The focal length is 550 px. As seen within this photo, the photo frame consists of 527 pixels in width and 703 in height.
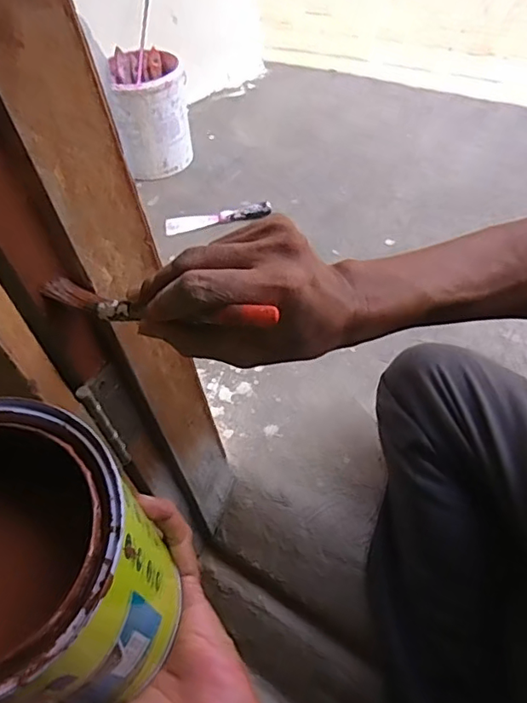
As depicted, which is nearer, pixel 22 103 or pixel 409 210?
pixel 22 103

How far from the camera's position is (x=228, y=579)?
0.699 metres

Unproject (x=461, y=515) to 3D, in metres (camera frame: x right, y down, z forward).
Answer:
(0.192, 0.162, 0.534)

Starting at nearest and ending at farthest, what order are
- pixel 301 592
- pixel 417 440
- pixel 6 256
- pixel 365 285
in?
pixel 6 256
pixel 365 285
pixel 417 440
pixel 301 592

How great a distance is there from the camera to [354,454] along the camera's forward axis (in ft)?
2.312

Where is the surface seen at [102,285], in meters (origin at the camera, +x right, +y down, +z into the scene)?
(-0.110, -0.044, 0.375)

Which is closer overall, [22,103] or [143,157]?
[22,103]

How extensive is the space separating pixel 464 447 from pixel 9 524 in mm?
447

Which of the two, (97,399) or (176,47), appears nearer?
(97,399)

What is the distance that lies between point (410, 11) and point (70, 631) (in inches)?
77.65

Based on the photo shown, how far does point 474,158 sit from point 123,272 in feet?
3.358

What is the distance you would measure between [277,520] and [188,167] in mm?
804

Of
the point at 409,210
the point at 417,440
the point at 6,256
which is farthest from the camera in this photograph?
the point at 409,210

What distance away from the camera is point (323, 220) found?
1064 mm

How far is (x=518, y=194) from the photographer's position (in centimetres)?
110.6

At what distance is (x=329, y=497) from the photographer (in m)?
0.668

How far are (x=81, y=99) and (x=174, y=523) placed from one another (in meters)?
0.238

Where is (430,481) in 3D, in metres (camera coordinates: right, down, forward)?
(0.169, 0.134, 0.561)

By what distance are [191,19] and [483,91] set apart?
697 mm

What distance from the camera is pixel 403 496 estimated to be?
573mm

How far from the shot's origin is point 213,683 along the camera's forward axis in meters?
0.240

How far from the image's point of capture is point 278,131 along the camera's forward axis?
1289 millimetres

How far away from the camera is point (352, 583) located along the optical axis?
61.8 cm
